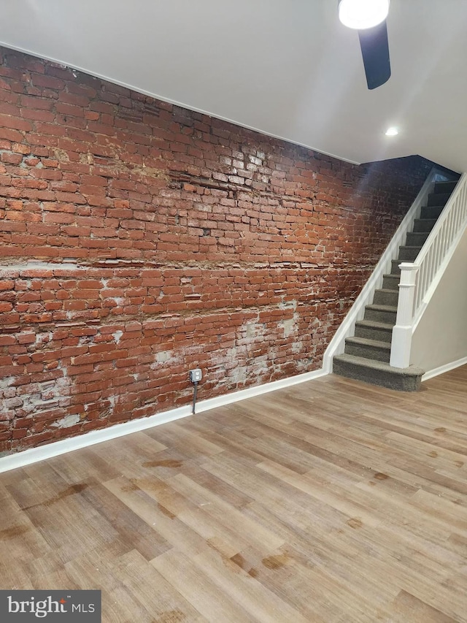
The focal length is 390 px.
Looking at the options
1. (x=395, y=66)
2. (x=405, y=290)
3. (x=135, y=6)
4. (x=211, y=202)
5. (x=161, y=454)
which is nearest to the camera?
(x=135, y=6)

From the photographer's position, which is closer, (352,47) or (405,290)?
(352,47)

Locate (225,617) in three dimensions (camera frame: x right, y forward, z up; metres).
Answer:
(-0.03, 1.47, -1.15)

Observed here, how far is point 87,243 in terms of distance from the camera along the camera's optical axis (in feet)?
8.70

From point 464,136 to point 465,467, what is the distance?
2.78 metres

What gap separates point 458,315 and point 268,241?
298 cm

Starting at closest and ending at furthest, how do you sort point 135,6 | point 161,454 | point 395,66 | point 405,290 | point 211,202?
point 135,6 < point 395,66 < point 161,454 < point 211,202 < point 405,290

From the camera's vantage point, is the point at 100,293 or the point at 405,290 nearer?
the point at 100,293

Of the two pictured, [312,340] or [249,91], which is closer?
[249,91]

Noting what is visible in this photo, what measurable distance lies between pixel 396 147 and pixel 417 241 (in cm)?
186

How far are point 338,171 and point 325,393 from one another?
7.94 feet

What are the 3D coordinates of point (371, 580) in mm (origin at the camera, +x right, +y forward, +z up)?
(582, 1664, -1136)

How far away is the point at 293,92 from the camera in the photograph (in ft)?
8.76

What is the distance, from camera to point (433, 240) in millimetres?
4418

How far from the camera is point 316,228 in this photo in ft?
14.0

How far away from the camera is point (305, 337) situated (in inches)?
172

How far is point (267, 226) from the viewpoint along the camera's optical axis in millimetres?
3799

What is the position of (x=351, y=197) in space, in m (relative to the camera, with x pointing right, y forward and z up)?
(1.37, 4.55, 1.32)

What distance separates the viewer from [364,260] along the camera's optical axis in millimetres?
4918

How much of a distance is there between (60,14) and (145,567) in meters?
2.61

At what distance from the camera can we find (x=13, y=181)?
2.35m

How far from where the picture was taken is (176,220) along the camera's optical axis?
3.12 metres

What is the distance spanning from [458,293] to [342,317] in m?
1.62
